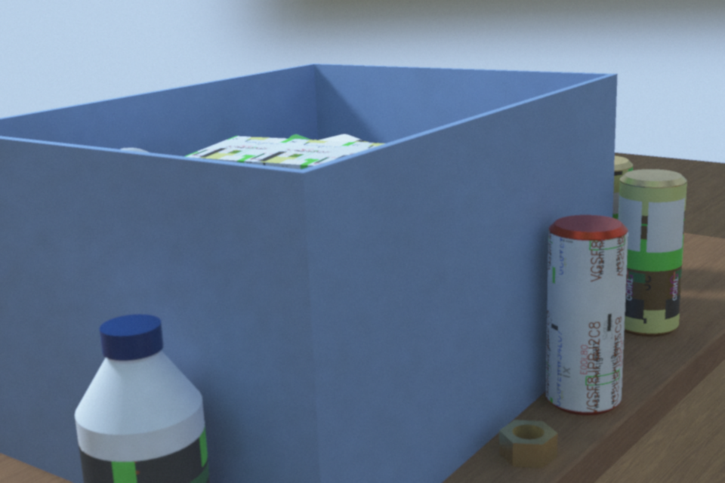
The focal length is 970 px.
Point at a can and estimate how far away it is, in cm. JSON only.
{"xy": [652, 249], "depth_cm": 79.2}
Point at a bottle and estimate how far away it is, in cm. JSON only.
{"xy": [140, 411], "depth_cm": 46.8}
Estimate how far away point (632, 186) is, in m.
0.787
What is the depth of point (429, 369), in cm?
57.1
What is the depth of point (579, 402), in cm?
67.7
